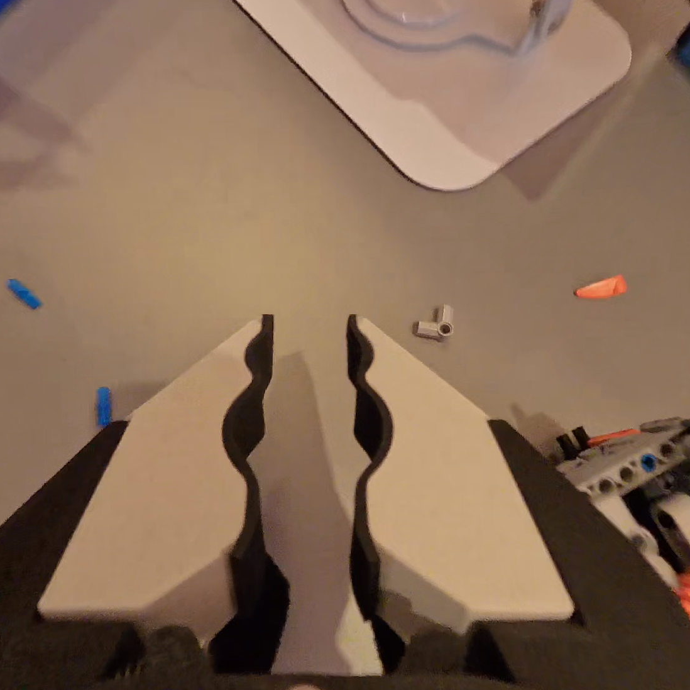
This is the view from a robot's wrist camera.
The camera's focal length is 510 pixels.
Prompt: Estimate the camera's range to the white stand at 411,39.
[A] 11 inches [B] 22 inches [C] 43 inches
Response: [A] 11 inches

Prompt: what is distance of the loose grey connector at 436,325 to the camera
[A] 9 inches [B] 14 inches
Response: [A] 9 inches

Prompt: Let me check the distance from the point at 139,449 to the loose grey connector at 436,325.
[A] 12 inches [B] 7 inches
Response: [B] 7 inches

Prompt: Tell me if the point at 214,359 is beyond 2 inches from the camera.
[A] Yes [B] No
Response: [A] Yes

